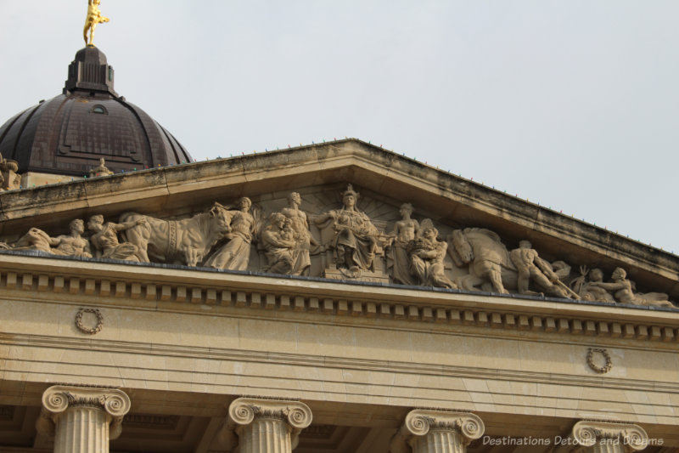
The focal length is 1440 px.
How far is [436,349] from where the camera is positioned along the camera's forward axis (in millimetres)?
26156

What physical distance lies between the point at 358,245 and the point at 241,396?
3785 millimetres

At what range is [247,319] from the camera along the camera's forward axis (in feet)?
83.5

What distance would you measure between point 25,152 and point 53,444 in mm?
20339

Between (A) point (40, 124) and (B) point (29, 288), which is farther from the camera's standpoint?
(A) point (40, 124)

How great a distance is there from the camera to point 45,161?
4500 centimetres

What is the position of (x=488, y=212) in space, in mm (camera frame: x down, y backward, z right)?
(-258, -27344, 2830)

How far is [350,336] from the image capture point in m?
25.8

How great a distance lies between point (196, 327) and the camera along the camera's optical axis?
25.1m

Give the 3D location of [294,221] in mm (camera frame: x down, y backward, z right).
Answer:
(-94, -26547, -822)

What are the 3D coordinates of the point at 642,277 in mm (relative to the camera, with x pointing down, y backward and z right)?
(987, -27906, 5883)

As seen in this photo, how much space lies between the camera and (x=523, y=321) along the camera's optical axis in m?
26.6

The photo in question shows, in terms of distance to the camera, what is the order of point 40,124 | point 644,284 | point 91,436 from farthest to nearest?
1. point 40,124
2. point 644,284
3. point 91,436

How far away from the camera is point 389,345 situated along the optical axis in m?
25.9

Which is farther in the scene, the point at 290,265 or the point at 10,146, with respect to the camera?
the point at 10,146

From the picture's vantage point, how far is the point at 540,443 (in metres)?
26.8

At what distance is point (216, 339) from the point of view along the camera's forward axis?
25094mm

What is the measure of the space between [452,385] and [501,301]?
1.80 meters

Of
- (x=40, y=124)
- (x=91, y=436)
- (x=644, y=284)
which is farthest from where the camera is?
(x=40, y=124)

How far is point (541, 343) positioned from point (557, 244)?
2.09 metres

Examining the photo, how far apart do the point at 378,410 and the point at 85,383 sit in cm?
519

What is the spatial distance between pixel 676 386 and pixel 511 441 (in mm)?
3276
